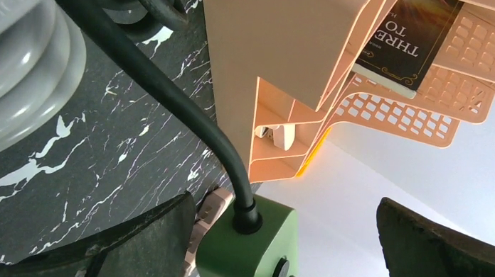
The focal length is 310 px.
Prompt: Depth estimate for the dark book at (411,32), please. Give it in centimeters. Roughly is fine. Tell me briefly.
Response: Relative to the camera, the dark book at (411,32) sits at a depth of 32 centimetres.

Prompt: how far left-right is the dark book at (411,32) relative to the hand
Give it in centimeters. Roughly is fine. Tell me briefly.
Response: Measured left/right from the fingertips, the dark book at (411,32) sits 13 centimetres to the right.

